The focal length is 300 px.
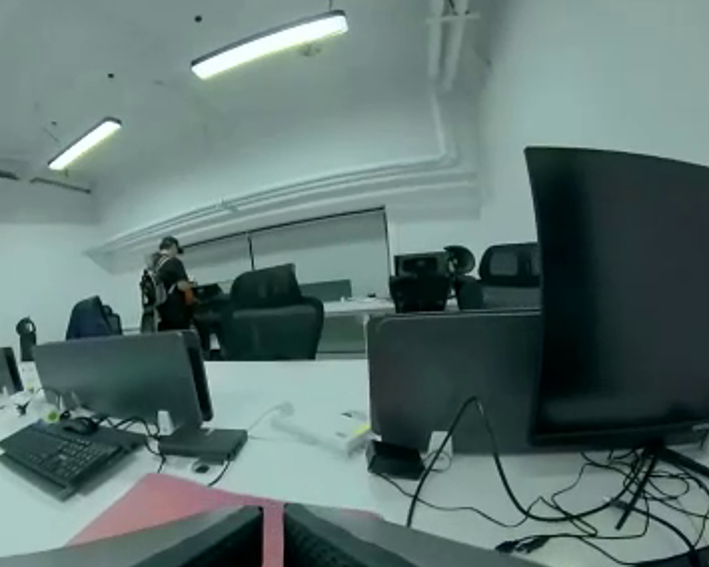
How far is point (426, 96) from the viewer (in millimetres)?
3184

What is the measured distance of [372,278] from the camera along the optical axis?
3652 mm

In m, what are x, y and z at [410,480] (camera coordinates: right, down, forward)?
(0.104, 0.303, 0.424)

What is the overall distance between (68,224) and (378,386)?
5226 mm

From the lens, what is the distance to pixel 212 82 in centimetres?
280.7

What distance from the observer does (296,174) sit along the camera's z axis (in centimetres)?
347.8

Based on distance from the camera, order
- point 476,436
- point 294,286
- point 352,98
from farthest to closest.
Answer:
point 352,98
point 294,286
point 476,436

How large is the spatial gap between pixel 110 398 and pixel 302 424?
563 millimetres

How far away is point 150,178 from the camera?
12.213ft

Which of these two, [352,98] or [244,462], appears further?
[352,98]

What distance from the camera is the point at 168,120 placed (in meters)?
3.16

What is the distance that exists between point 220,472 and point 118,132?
4.34m

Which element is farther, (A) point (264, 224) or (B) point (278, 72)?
(A) point (264, 224)

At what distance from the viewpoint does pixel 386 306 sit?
2.92 metres

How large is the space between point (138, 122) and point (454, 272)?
149.54 inches

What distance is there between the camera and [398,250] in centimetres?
349.5

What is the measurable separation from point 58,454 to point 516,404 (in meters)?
0.88

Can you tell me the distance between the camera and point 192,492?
36.2 cm

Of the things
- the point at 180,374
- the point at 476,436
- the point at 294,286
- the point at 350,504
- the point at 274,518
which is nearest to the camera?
the point at 274,518

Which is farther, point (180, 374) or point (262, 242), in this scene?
point (262, 242)

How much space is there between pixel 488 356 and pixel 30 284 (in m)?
4.84

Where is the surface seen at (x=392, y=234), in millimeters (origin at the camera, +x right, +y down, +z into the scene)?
(421, -540, 3494)

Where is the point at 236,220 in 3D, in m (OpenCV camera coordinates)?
(-1.459, -0.850, 3.722)
